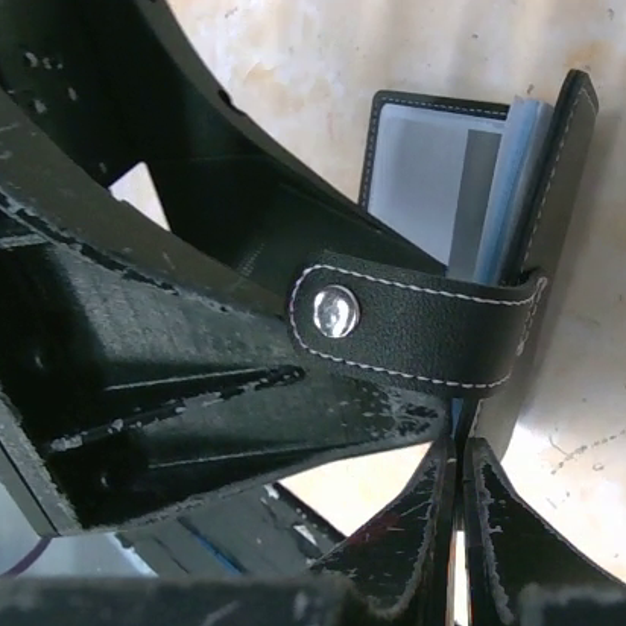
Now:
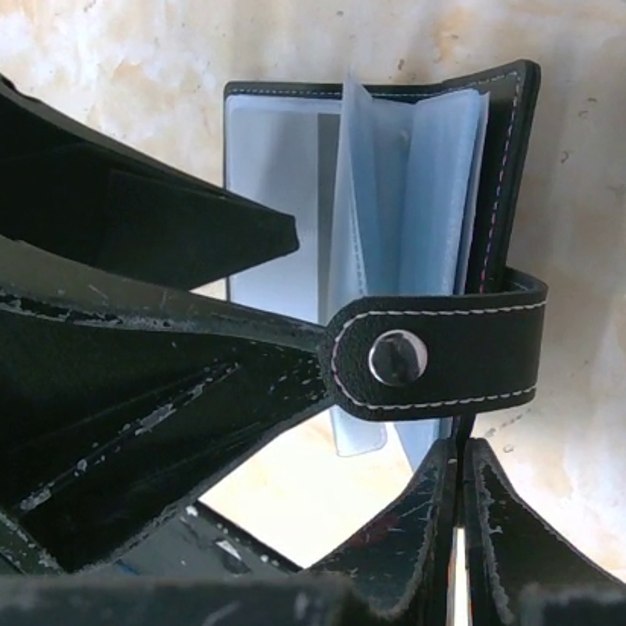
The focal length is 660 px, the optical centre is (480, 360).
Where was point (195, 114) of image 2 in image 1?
[320, 119]
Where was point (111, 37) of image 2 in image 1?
[248, 42]
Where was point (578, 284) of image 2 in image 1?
out of view
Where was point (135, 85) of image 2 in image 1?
[266, 89]
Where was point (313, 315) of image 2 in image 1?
hidden
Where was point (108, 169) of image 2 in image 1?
moved
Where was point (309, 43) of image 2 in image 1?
[440, 62]
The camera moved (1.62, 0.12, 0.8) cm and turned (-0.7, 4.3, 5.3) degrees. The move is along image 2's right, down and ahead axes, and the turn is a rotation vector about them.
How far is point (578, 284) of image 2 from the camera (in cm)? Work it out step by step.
Same point in image 1: out of view, so can't triangulate
Estimated depth ≈ 18.2 cm
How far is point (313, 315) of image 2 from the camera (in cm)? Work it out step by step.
Same point in image 1: hidden, so can't triangulate
Estimated depth ≈ 21.9 cm
